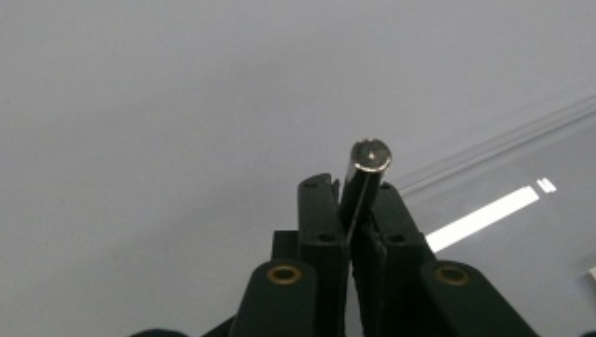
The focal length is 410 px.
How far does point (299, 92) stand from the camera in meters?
0.160

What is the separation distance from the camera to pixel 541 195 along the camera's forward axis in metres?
0.138

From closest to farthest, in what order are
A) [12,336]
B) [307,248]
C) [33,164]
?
1. [307,248]
2. [12,336]
3. [33,164]

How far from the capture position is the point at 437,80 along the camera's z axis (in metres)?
0.163

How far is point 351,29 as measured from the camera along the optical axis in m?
0.176

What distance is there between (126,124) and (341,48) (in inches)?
3.52

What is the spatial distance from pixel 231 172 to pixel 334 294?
74 millimetres

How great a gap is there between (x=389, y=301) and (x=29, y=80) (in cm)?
16.2

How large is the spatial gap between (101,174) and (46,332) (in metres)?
0.052

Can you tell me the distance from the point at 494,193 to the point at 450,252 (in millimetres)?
28

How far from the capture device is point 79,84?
16.3 centimetres

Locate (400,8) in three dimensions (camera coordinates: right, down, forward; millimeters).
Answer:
(45, -70, 182)

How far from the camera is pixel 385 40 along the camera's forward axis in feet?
0.568

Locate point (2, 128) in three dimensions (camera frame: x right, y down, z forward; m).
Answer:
(-0.109, -0.015, 0.153)

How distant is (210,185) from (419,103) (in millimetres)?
83

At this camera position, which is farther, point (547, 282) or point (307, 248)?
point (547, 282)

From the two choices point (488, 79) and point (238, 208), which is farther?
point (488, 79)

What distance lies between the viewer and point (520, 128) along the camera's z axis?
0.151 meters

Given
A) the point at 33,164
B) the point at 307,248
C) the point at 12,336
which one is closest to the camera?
the point at 307,248

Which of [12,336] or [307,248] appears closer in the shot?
[307,248]

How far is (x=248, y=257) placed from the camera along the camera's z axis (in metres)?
0.128

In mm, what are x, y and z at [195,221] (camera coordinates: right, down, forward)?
(-33, 17, 134)

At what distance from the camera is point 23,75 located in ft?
0.543
